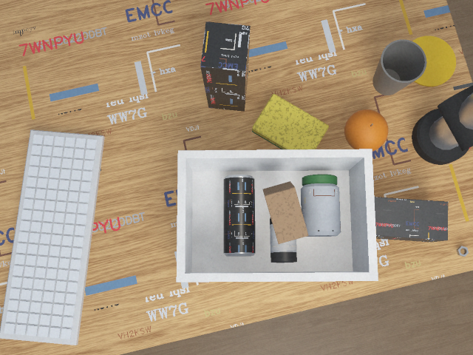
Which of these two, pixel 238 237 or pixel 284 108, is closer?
pixel 238 237

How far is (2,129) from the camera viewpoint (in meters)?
0.95

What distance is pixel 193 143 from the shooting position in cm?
94.7

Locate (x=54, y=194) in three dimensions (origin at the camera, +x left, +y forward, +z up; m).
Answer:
(0.314, 0.916, -0.030)

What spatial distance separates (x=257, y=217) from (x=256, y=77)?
256 millimetres

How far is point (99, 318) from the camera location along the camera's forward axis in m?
0.90

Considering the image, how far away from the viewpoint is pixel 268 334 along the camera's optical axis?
1.80 meters

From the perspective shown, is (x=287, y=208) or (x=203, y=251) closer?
(x=287, y=208)

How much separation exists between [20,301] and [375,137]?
25.71 inches

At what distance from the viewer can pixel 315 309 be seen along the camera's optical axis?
5.953 feet

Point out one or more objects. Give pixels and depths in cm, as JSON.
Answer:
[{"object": "jar", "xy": [321, 205], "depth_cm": 86.0}]

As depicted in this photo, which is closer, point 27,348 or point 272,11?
point 27,348

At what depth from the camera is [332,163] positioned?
865 millimetres

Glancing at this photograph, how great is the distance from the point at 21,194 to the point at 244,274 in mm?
423

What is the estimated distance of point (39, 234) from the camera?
2.973ft

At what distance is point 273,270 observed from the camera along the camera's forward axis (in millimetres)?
907

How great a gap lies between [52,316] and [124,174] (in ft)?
0.88

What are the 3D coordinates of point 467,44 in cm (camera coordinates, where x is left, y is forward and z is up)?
(-85.4, 196.4, 49.4)
